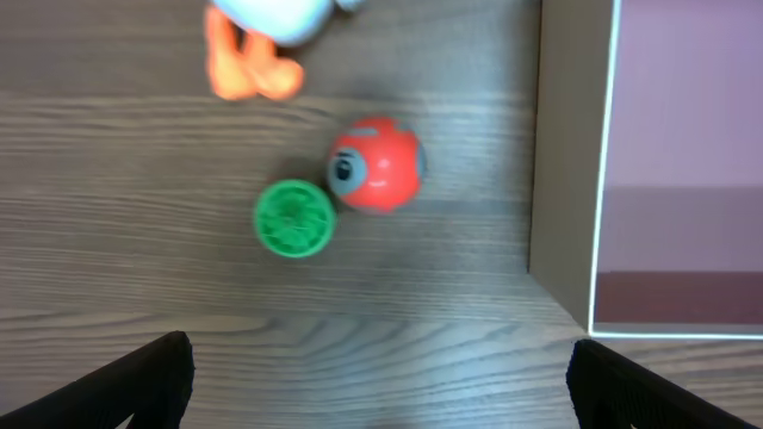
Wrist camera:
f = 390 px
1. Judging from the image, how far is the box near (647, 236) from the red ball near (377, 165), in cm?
19.9 centimetres
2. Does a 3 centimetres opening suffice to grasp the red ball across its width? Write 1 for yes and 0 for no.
0
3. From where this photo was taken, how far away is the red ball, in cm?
21.0 centimetres
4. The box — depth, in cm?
26.5 centimetres
